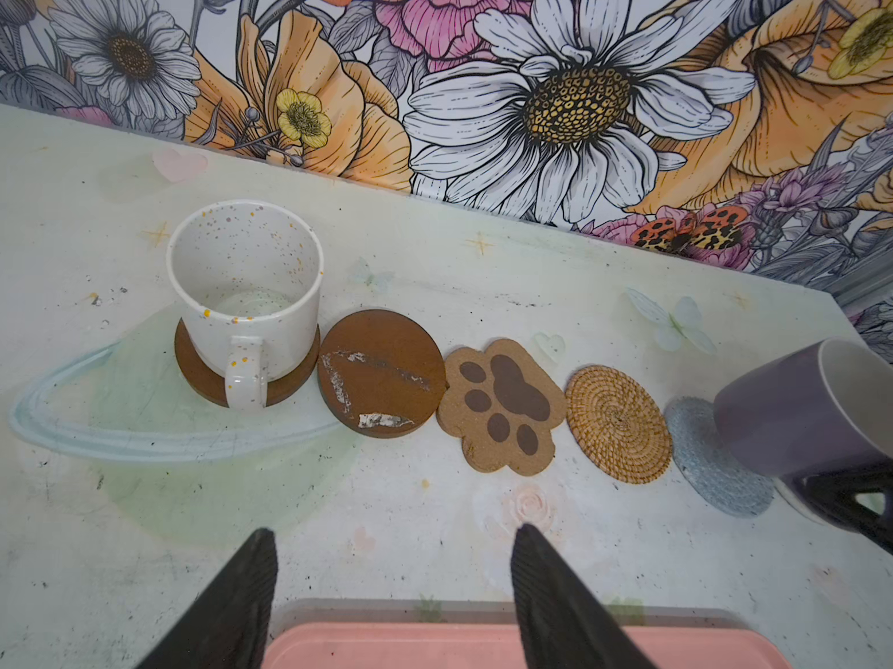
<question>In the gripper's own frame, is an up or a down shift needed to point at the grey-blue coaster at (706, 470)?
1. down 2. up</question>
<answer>1. down</answer>
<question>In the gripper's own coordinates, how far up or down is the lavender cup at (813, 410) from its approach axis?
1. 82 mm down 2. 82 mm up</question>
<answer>1. 82 mm down</answer>
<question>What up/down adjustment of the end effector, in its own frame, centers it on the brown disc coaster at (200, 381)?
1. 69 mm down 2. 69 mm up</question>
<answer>1. 69 mm down</answer>
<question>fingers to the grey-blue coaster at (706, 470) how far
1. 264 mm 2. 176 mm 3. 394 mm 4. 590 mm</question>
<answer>3. 394 mm</answer>
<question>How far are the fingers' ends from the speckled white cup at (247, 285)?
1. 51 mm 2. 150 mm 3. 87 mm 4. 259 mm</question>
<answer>4. 259 mm</answer>
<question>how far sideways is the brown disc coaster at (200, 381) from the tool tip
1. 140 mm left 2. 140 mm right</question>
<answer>1. 140 mm left</answer>
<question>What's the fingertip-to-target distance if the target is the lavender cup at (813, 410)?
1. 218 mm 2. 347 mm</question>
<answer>2. 347 mm</answer>
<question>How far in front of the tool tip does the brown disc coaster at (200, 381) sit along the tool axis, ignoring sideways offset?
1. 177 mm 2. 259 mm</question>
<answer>1. 177 mm</answer>
